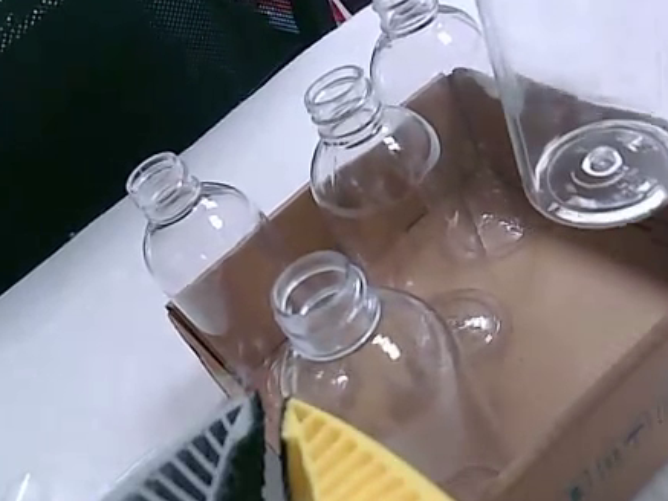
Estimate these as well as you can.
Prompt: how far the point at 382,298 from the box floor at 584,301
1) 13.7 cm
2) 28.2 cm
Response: 1

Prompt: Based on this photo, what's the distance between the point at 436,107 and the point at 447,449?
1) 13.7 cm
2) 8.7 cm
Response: 1

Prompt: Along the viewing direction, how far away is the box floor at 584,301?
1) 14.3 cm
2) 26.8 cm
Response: 2

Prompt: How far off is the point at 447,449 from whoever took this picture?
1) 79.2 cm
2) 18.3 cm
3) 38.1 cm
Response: 2

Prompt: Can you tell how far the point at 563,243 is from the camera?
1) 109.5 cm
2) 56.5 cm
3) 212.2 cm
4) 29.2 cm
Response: 4

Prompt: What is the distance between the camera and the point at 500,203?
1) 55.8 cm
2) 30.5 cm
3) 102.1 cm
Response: 2

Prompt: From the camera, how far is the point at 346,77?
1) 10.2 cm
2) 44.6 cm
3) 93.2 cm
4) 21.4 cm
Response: 4

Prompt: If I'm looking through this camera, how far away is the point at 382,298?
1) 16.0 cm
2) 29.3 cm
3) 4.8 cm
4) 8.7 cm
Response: 1

